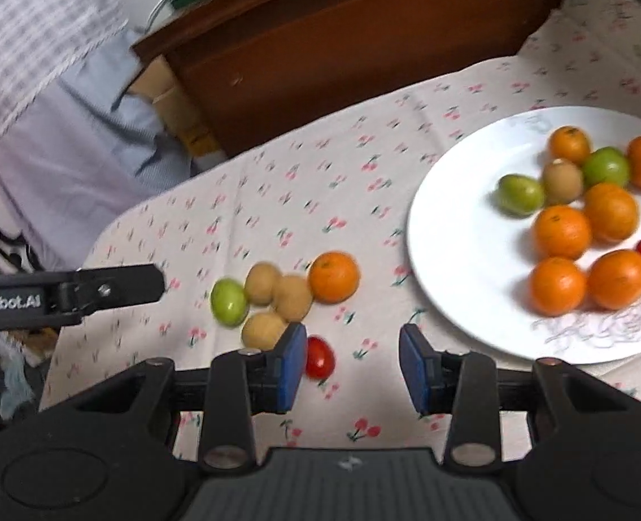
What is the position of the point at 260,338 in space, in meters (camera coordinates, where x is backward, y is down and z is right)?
(-0.250, 0.047, -0.036)

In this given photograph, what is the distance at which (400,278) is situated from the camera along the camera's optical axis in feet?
0.844

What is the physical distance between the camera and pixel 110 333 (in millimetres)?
351

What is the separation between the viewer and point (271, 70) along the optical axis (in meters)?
0.424

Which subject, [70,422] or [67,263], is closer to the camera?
[70,422]

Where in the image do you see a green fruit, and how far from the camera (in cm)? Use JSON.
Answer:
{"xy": [228, 301], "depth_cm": 27.9}

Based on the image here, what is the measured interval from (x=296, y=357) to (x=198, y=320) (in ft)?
0.673

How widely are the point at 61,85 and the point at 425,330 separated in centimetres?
64.0

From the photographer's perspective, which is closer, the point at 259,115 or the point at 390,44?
the point at 390,44

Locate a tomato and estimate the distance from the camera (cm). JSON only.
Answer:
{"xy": [319, 357], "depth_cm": 22.9}

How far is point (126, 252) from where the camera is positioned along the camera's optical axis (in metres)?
0.428

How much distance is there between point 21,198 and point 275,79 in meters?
0.532

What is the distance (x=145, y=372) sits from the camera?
0.281 ft

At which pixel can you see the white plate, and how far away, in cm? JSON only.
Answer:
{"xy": [445, 250], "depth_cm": 24.1}

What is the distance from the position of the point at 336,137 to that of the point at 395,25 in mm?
131

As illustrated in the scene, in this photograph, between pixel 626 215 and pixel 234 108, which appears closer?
pixel 626 215

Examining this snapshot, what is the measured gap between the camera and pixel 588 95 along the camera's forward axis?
0.277 m

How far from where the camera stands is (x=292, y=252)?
0.314 metres

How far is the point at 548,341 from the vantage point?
0.174m

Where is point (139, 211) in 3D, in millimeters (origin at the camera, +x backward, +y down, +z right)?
(-463, -55, -215)
